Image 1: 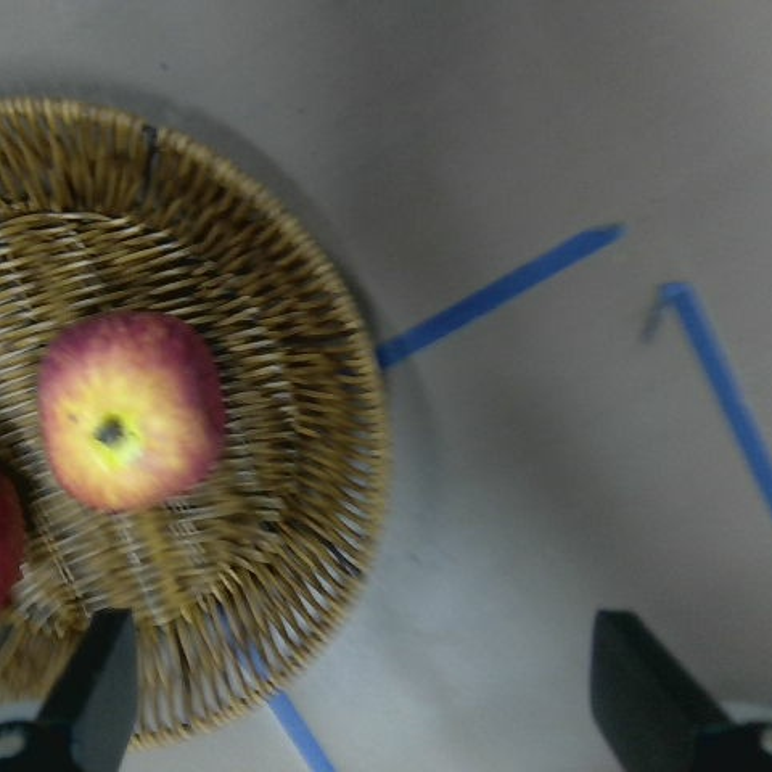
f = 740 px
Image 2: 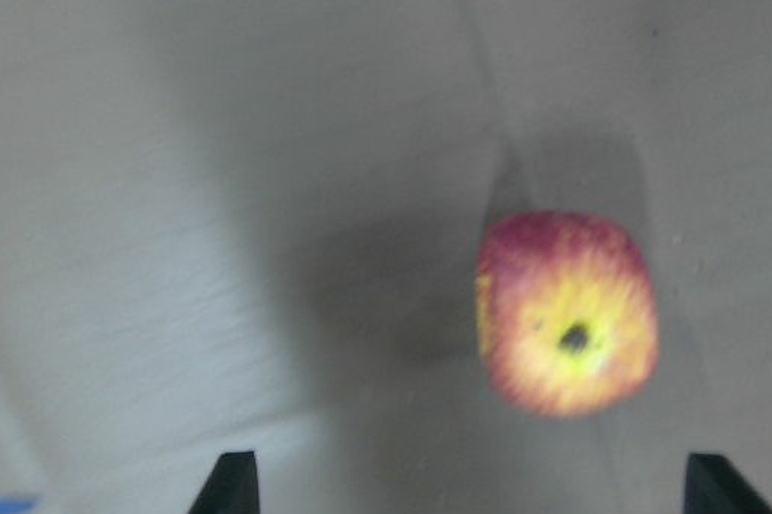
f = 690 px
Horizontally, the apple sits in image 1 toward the left.
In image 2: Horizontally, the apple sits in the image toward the right.
